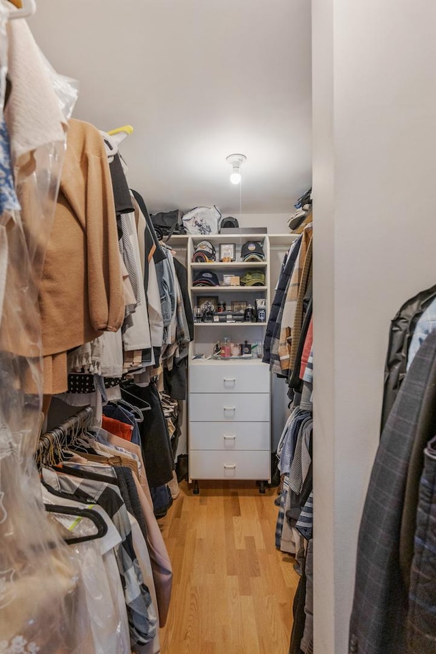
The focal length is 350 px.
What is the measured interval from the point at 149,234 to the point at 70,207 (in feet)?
2.15

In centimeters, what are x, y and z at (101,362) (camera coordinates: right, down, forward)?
(-29, 9, 87)

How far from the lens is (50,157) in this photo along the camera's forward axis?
1.47 feet

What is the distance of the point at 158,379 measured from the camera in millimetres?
2139

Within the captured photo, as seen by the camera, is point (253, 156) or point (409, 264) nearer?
point (409, 264)

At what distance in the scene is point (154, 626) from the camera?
0.85m

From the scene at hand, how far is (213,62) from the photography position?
126cm

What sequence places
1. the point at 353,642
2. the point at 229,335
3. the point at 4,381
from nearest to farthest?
1. the point at 4,381
2. the point at 353,642
3. the point at 229,335

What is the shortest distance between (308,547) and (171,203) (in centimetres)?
243

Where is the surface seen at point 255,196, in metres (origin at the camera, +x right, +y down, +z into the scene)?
(0.29, -0.98, 2.63)

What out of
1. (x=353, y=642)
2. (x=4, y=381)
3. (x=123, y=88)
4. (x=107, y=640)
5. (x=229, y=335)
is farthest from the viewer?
(x=229, y=335)

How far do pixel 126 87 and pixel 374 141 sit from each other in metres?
1.13

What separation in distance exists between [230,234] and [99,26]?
1779mm

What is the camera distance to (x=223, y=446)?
2590 millimetres

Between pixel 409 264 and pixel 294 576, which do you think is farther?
pixel 294 576

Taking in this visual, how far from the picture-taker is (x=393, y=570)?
1.71ft

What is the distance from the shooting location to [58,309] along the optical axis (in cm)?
62

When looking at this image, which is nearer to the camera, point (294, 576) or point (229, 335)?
point (294, 576)

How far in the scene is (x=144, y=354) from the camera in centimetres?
119

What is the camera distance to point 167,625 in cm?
147

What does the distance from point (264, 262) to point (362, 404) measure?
208 centimetres

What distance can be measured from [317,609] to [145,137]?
78.4 inches

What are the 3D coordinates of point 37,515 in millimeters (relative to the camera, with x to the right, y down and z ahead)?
(-250, 261, 482)
